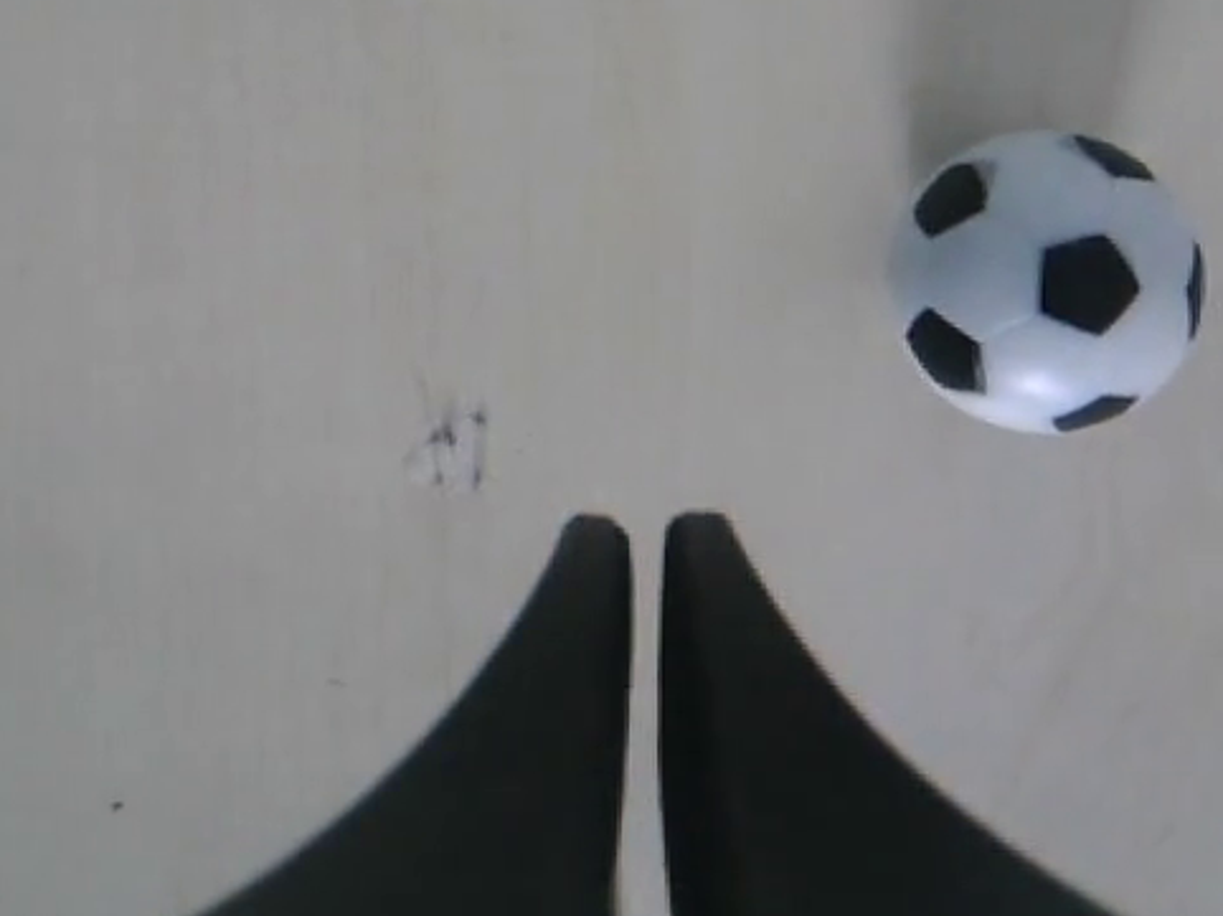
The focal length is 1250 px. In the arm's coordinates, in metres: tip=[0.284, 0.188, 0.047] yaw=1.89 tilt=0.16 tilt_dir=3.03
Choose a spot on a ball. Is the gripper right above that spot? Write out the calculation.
Ball: pixel (1046, 282)
Spot straight below the gripper: (626, 429)
Gap right in the picture ~ 0.043 m
Gap up in the picture ~ 0.029 m
Picture right, in the arm's axes = (cos(yaw), sin(yaw)) = (cos(1.89), sin(1.89)) = (-0.314, 0.949)
Picture up, in the arm's axes = (-sin(yaw), cos(yaw)) = (-0.949, -0.314)
Move = gap right * picture right + gap up * picture up = 0.043 * (-0.314, 0.949) + 0.029 * (-0.949, -0.314) = (-0.041, 0.032) m
Goal = tip + move = (0.284, 0.188) + (-0.041, 0.032) = (0.243, 0.220) m
Distance to move = sqrt((-0.041)**2 + 0.032**2) = 0.052 m
Lined up (within 0.02 m)? 0.052 >= 0.02, so no
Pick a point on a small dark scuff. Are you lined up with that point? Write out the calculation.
Small dark scuff: pixel (450, 447)
Spot straight below the gripper: (626, 429)
Gap right in the picture ~ -0.023 m
Gap up in the picture ~ -0.003 m
Picture right, in the arm's axes = (cos(yaw), sin(yaw)) = (cos(1.89), sin(1.89)) = (-0.314, 0.949)
Picture up, in the arm's axes = (-sin(yaw), cos(yaw)) = (-0.949, -0.314)
Move = gap right * picture right + gap up * picture up = -0.023 * (-0.314, 0.949) + (-0.003) * (-0.949, -0.314) = (0.010, -0.021) m
Goal = tip + move = (0.284, 0.188) + (0.010, -0.021) = (0.294, 0.167) m
Distance to move = sqrt(0.010**2 + (-0.021)**2) = 0.023 m
Lined up (within 0.02 m)? 0.023 >= 0.02, so no
